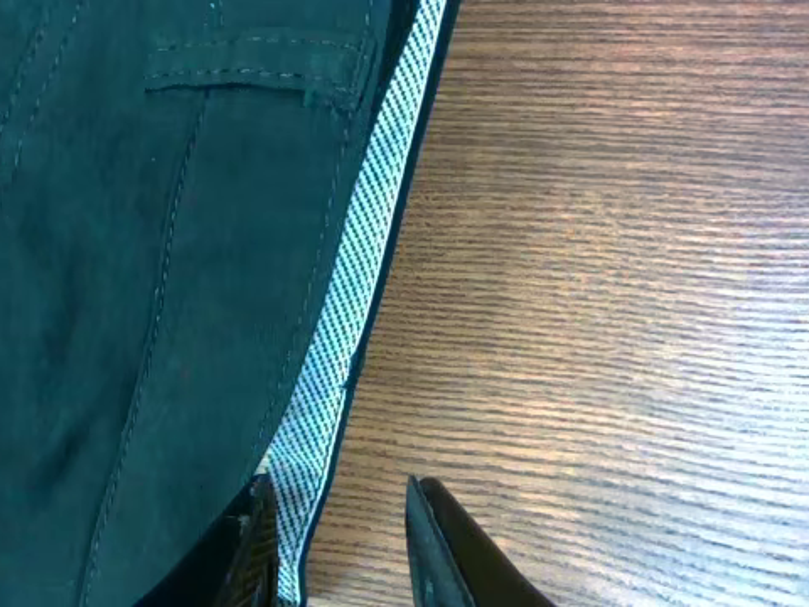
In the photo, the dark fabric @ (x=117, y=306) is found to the left of the gripper.
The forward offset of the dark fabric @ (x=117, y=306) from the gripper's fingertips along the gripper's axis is 27 millimetres.
